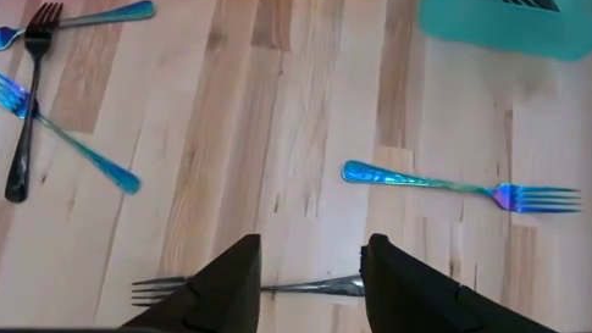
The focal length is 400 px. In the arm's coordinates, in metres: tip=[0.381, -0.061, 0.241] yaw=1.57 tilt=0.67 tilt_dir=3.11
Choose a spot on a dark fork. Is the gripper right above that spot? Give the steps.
Dark fork: pixel (281, 287)
Going straight down, the gripper lands at: (277, 291)
Offset right in the image ≈ 0.003 m
Offset up in the image ≈ 0.003 m
Image right, in the arm's axes = (cos(yaw), sin(yaw)) = (cos(1.57), sin(1.57)) = (0.001, 1.000)
Image up, in the arm's axes = (-sin(yaw), cos(yaw)) = (-1.000, 0.001)
Move = offset right × image right + offset up × image up = 0.003 × (0.001, 1.000) + 0.003 × (-1.000, 0.001) = (-0.003, 0.003) m
New position = tip + move = (0.381, -0.061) + (-0.003, 0.003) = (0.378, -0.058) m
Length of the move = √((-0.003)² + 0.003²) = 0.004 m
Lined up (within 0.02 m)? 0.004 < 0.02, so yes
